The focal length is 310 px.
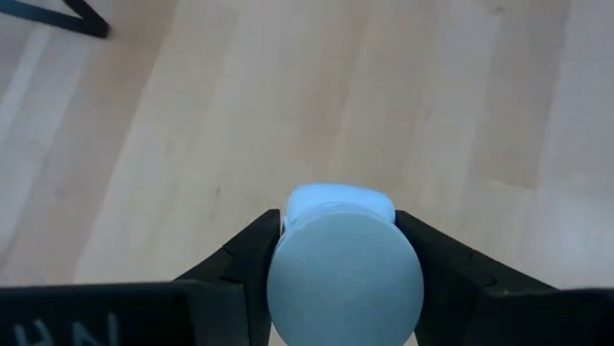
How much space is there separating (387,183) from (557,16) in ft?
0.60

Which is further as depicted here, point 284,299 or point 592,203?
point 592,203

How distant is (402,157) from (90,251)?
0.718 feet

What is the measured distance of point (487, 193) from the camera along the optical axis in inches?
8.28

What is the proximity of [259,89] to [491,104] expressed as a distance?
166mm

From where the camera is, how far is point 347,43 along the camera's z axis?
8.87 inches

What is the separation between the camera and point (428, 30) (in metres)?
0.23

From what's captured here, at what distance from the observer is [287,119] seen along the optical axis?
21.7cm

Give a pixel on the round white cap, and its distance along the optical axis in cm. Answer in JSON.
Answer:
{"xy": [345, 279], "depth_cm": 7.4}

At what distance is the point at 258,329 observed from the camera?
75 millimetres

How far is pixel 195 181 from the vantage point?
0.21 meters

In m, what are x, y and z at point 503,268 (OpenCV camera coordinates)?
(0.041, 0.020, 0.065)

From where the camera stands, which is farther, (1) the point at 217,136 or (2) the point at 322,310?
(1) the point at 217,136

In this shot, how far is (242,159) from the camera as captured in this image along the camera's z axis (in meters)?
0.21

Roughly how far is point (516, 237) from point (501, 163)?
2.00 inches

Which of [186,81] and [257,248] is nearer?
[257,248]

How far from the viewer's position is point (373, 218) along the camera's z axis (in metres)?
0.08

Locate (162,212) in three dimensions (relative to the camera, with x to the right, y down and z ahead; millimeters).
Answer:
(-99, 25, 208)
